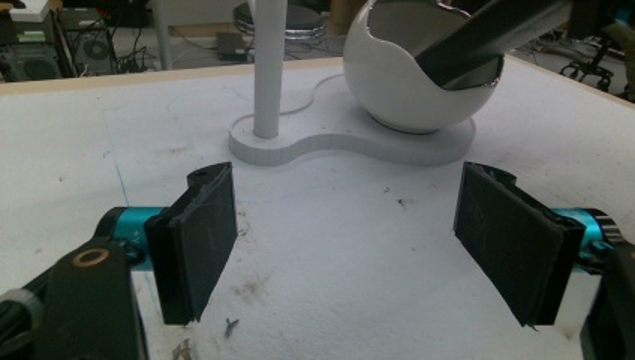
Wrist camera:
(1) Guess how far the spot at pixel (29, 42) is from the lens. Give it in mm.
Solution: 1053 millimetres
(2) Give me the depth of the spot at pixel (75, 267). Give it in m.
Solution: 0.062 metres
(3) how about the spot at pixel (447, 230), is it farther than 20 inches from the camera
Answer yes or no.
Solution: No
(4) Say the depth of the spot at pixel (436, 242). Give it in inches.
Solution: 8.6 inches
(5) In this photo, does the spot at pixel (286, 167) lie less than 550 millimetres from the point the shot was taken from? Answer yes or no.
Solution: Yes
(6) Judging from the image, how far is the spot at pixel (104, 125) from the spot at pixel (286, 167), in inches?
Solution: 6.2 inches
